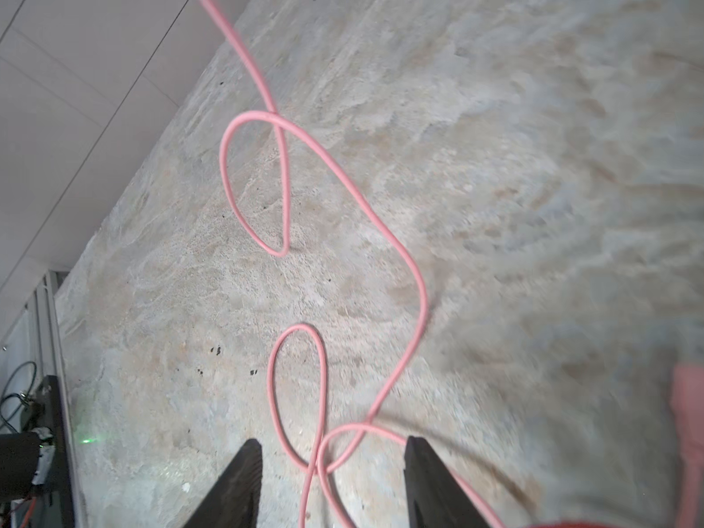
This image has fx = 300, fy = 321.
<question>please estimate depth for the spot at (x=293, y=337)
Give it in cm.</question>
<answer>22.5 centimetres</answer>
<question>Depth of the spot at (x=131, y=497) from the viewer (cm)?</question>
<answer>24.3 centimetres</answer>
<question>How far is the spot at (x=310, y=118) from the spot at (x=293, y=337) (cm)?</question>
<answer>20.1 centimetres</answer>
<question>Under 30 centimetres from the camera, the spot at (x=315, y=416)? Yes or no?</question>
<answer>Yes</answer>
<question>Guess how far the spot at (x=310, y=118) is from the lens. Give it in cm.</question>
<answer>30.1 centimetres</answer>
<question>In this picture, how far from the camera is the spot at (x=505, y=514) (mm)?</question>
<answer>139 millimetres</answer>
